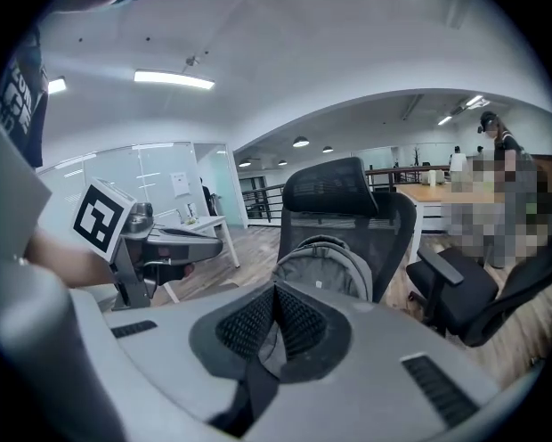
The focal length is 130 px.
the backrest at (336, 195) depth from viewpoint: 1.4 ft
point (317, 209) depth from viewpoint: 1.7 ft
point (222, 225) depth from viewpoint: 6.0 ft
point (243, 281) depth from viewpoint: 5.5 ft
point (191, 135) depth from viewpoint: 8.7 ft
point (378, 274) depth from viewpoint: 1.1 ft
